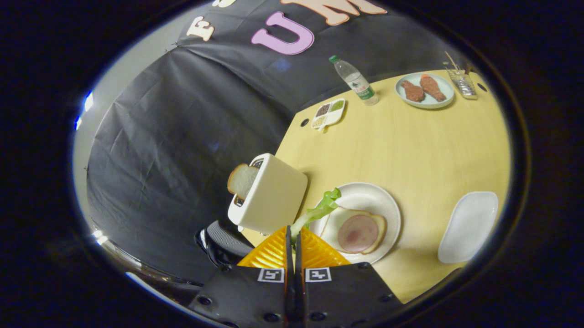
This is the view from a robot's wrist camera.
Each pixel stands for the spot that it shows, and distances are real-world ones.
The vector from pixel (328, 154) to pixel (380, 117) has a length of 0.216 m.
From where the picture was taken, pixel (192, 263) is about 0.752 m away.
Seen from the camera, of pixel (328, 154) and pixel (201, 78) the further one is pixel (201, 78).
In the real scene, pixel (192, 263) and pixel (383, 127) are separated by 1.546 m, point to point.
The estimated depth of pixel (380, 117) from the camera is 0.375 m.
